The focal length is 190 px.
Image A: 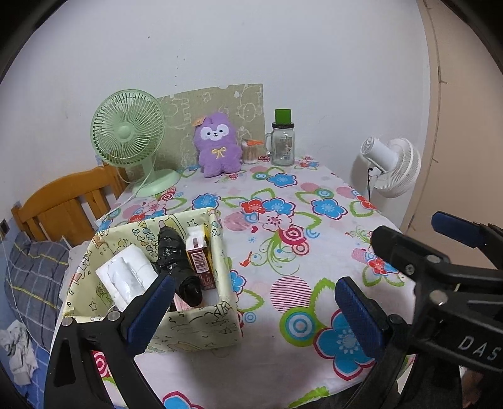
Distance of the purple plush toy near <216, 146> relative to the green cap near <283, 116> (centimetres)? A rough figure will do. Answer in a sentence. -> The green cap near <283, 116> and the purple plush toy near <216, 146> are 22 centimeters apart.
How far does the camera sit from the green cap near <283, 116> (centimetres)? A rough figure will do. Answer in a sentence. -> The depth at the green cap near <283, 116> is 53 centimeters.
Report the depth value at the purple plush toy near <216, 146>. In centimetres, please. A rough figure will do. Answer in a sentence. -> The camera sees the purple plush toy near <216, 146> at a depth of 55 centimeters.
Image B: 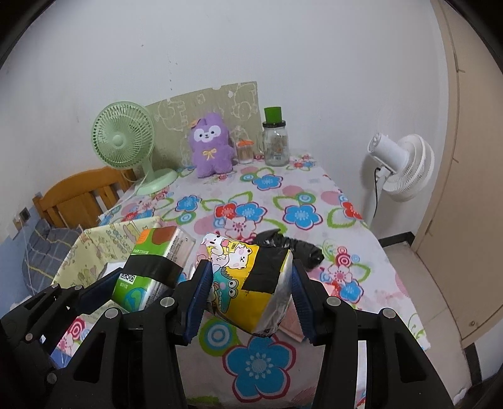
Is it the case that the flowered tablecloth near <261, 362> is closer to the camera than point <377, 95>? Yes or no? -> yes
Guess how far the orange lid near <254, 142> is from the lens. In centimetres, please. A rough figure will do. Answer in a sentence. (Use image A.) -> Seen from the camera, the orange lid near <254, 142> lies at a depth of 58 centimeters.
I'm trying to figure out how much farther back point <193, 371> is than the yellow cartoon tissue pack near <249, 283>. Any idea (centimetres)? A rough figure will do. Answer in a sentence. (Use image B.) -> Relative to the camera, point <193, 371> is deeper than the yellow cartoon tissue pack near <249, 283> by 7 centimeters.
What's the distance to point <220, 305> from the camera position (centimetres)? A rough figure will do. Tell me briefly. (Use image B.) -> In camera coordinates, point <220, 305> has a depth of 11 centimeters.
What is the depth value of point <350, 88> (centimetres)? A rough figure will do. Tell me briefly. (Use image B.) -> Point <350, 88> has a depth from the camera of 56 centimeters.
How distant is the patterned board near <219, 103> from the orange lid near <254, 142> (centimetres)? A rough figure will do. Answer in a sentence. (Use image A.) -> From the orange lid near <254, 142> to the patterned board near <219, 103> it is 20 centimeters.
